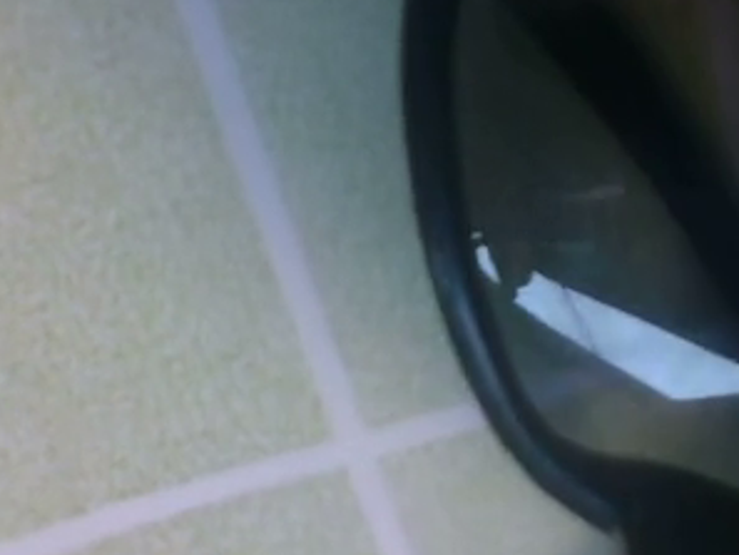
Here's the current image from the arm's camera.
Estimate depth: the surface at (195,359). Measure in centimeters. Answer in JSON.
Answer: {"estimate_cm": 13.2}
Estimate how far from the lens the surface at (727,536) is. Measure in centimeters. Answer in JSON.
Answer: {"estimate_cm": 10.5}
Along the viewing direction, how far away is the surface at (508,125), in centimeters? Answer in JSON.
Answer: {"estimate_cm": 12.4}
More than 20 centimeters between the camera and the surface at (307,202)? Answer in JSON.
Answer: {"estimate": false}
